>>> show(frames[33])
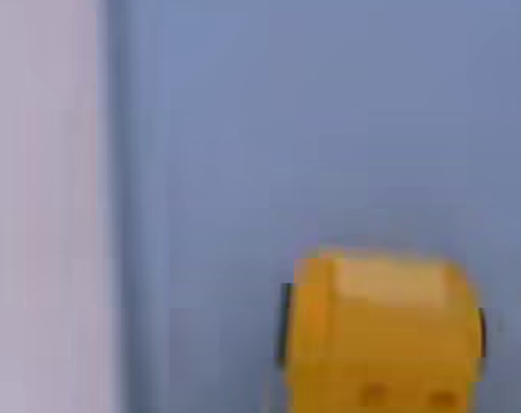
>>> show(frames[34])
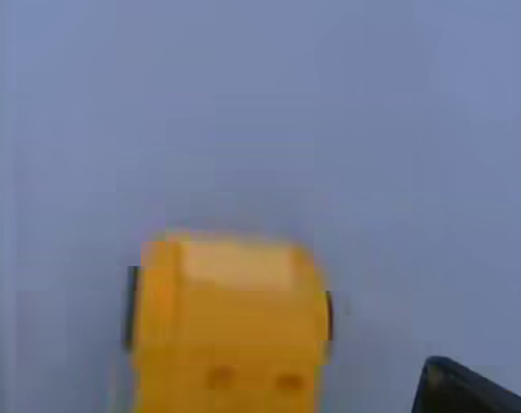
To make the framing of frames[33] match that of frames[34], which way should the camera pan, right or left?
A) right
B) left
A)
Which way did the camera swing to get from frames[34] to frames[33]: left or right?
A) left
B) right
A)
